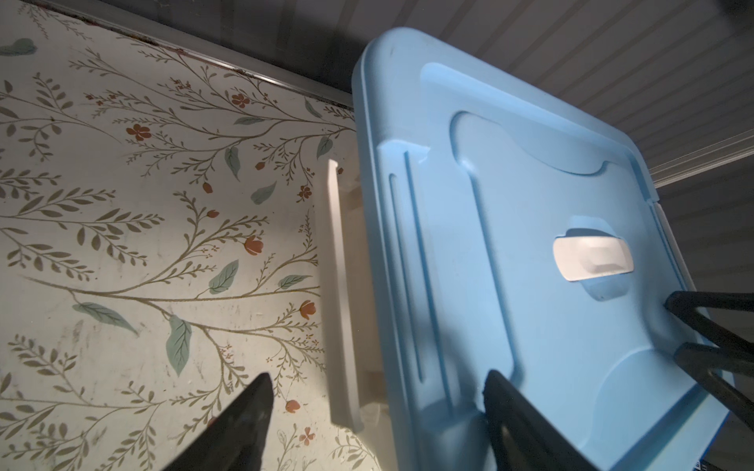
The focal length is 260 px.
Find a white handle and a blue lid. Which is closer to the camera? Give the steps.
White handle: at (587, 256), depth ≈ 16.5 cm
Blue lid: at (493, 170), depth ≈ 14.3 cm
Depths: 14.3 < 16.5
Answer: blue lid
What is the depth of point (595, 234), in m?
0.183
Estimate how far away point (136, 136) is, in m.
0.222
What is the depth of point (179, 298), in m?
0.206
